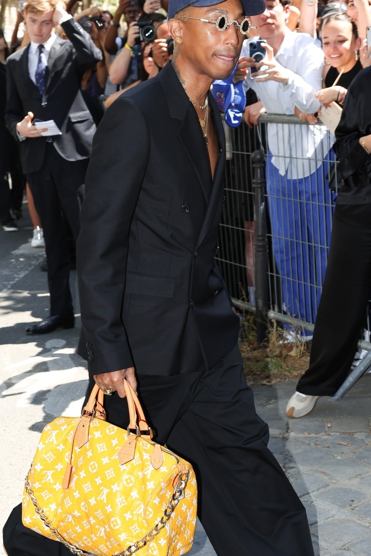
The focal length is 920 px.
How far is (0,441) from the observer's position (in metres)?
5.06

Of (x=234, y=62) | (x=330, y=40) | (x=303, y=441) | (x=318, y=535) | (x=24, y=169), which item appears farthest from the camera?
(x=24, y=169)

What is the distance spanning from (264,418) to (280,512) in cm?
202

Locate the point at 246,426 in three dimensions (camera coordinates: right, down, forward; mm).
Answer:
(207, 498, 3099)

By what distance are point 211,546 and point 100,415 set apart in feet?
3.77

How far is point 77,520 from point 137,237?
0.91 meters

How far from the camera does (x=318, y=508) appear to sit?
13.2ft

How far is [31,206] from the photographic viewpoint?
33.9 ft

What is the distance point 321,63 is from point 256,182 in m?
0.88

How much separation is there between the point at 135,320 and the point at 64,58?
4488 mm

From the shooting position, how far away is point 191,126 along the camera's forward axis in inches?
116

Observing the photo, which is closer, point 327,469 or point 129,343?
point 129,343

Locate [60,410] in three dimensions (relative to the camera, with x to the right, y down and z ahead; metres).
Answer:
(-0.75, 0.79, 5.49)

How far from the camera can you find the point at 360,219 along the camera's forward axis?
4.73 m

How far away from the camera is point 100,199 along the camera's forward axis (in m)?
2.81

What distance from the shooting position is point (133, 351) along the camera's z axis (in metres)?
2.99

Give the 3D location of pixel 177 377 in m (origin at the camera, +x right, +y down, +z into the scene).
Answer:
(-0.03, 0.33, 3.05)

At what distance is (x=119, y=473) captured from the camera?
2.77m

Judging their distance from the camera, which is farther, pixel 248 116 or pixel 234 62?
pixel 248 116

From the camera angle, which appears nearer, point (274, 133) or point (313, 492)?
point (313, 492)

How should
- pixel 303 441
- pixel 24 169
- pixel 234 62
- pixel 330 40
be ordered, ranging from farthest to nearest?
pixel 24 169, pixel 330 40, pixel 303 441, pixel 234 62

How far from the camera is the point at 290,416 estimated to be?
517 cm

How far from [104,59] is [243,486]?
7706 mm
